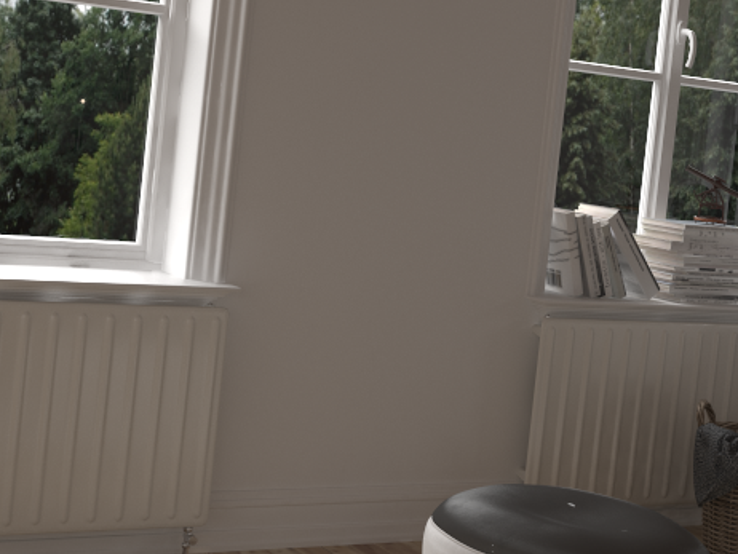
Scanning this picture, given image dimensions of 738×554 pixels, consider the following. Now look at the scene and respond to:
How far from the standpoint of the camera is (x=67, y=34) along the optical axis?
3.38m

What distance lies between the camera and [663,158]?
4399 millimetres

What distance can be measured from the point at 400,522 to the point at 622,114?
55.9 inches

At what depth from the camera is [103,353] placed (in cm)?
325

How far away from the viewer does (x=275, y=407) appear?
3604 millimetres

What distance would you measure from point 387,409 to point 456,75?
0.90m

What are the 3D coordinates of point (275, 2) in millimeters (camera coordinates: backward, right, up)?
(-3435, -228, 674)

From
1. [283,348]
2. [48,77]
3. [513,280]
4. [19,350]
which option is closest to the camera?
[19,350]

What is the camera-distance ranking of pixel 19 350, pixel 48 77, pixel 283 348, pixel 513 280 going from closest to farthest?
pixel 19 350 < pixel 48 77 < pixel 283 348 < pixel 513 280

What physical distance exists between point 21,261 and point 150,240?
34cm

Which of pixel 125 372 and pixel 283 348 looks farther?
pixel 283 348

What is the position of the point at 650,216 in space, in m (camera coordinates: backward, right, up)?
(-4.42, 0.86, 0.19)

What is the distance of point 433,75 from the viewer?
3.71 meters

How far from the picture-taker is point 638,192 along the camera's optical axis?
4.41 meters

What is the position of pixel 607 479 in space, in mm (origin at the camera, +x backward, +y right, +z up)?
(-4119, 666, -565)

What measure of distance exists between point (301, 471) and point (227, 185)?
2.54 ft

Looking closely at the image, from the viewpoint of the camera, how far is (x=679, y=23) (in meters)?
4.35

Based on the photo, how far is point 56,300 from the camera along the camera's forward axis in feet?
10.6

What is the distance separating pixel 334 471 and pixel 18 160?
1.15m

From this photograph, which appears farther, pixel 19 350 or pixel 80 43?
pixel 80 43

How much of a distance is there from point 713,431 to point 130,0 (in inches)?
74.7

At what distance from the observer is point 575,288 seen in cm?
404
